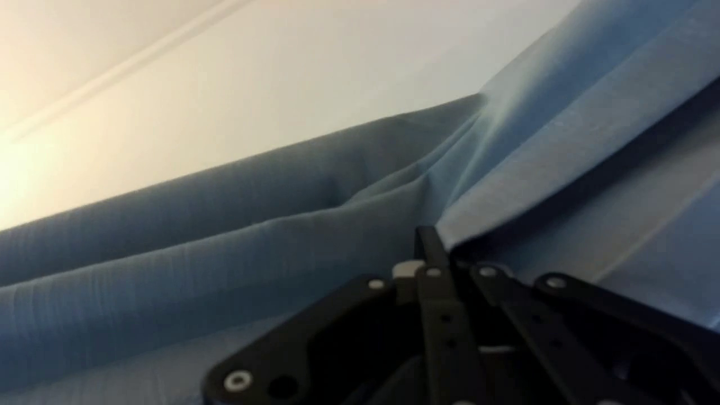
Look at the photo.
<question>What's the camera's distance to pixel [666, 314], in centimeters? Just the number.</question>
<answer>10.4</answer>
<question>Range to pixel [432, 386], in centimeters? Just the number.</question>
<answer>7.4</answer>
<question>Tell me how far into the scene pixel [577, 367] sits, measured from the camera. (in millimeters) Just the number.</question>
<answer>79</answer>
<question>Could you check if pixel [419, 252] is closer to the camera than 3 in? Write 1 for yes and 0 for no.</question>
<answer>0</answer>
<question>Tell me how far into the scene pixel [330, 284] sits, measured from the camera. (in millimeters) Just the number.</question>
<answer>196</answer>
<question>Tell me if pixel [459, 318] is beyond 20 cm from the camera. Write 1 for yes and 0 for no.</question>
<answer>0</answer>
